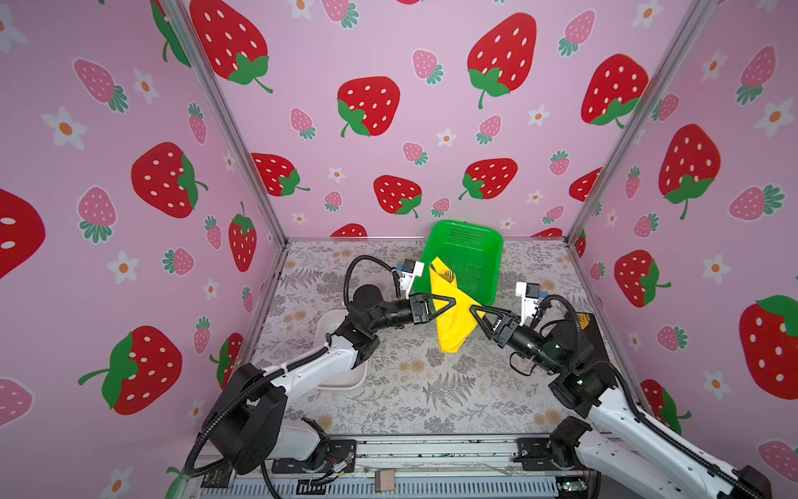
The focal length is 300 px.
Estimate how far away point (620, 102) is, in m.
0.880
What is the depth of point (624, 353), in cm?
97.6
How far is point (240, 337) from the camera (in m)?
0.995
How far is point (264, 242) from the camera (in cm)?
118.1
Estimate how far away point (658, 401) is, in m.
0.841
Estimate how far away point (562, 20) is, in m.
0.736
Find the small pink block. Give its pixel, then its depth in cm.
(384, 480), 70.1 cm
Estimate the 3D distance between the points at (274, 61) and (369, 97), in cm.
26.6
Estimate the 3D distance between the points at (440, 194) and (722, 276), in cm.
78.8
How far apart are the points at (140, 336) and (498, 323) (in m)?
0.734
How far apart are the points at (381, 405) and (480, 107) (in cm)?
90.1
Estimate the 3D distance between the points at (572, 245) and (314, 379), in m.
1.167
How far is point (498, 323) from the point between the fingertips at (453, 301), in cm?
11.2
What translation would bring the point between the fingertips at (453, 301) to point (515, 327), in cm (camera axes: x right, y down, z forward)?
11.0, 4.2, -8.9
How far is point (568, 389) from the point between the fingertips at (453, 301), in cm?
27.5
